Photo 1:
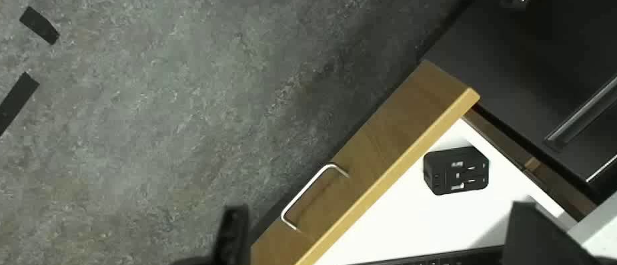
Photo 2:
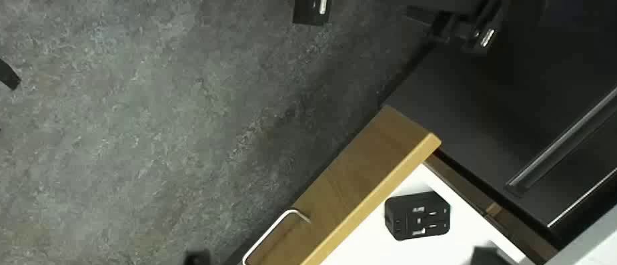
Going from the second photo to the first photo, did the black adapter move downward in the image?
no
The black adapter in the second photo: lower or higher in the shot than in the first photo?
lower
